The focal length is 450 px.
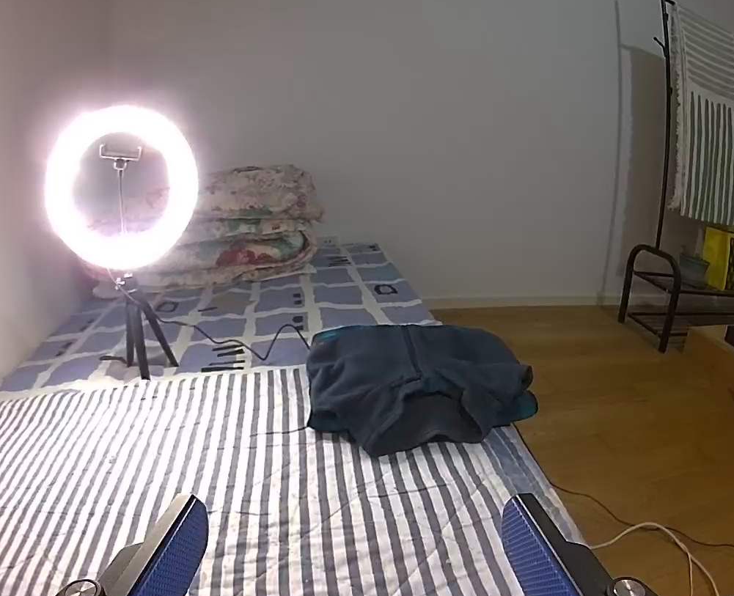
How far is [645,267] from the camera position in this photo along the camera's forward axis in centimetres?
214.1

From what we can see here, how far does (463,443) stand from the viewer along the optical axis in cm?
54.8

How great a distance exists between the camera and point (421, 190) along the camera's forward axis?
6.982 feet

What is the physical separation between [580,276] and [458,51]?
1419 mm

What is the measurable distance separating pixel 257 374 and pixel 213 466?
239 millimetres

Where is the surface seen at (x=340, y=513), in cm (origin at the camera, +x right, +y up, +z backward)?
(-2.7, -22.4, -43.5)

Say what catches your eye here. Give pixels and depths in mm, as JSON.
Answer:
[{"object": "dark garment", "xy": [413, 393], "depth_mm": 567}]

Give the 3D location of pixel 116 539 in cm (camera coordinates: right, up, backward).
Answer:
(-26.2, -24.2, -36.7)

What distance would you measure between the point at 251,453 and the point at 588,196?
7.852ft

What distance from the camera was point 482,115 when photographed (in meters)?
2.063

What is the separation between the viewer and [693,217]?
1.852m

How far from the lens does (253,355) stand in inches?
32.66

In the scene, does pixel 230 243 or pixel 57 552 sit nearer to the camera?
pixel 57 552

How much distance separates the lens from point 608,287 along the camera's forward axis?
2.510 metres

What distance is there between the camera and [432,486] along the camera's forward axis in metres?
0.473

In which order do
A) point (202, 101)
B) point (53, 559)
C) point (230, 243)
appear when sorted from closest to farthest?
point (53, 559), point (230, 243), point (202, 101)

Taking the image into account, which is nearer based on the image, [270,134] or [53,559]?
[53,559]

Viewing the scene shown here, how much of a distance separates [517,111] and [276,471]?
7.075 feet
